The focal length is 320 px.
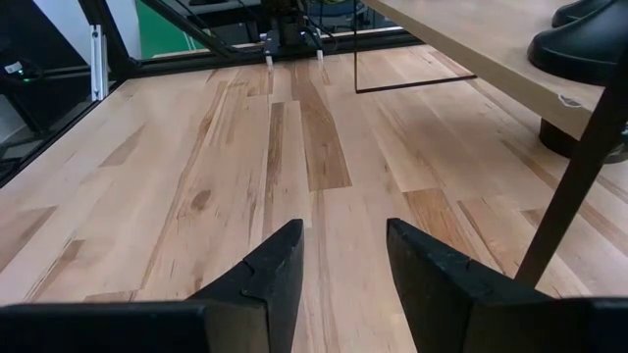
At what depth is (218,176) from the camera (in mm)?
356

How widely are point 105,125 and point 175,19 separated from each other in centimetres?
26.7

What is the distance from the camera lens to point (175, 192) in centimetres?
34.0

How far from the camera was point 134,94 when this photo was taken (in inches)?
23.44

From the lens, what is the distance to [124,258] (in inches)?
10.64

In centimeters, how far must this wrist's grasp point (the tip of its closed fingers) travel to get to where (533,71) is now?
11.2

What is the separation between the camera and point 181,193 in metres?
0.337

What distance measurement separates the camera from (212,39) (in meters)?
0.665

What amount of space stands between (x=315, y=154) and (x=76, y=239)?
252mm

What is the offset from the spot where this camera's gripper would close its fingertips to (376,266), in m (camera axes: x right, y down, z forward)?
(0.032, 0.050, 0.134)

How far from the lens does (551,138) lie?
34.6 cm

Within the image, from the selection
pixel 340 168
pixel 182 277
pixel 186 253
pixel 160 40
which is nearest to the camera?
pixel 182 277

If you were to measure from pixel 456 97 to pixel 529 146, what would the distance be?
0.474 ft

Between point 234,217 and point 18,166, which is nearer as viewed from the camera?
point 234,217

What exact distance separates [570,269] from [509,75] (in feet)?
0.548

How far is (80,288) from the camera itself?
24.9 centimetres

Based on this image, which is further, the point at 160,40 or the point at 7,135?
the point at 160,40

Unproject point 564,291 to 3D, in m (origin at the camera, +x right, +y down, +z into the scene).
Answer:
(0.165, 0.078, 0.213)

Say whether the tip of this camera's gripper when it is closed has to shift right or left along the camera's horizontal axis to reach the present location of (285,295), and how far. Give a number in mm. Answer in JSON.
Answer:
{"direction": "left", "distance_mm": 19}

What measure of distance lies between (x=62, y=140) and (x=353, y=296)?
48.7 cm

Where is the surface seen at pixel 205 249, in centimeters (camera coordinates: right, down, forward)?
(-9.8, 6.3, 27.2)

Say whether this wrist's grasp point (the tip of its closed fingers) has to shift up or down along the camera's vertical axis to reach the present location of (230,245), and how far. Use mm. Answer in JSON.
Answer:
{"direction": "down", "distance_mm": 41}

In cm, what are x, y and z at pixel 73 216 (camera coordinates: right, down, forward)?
(-25.3, 4.1, 32.2)

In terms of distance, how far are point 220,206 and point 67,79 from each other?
605 mm

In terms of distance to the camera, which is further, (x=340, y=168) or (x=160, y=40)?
(x=160, y=40)

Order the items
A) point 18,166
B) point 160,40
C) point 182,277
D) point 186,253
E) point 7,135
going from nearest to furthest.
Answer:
point 182,277
point 186,253
point 18,166
point 7,135
point 160,40

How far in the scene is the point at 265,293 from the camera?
60 millimetres
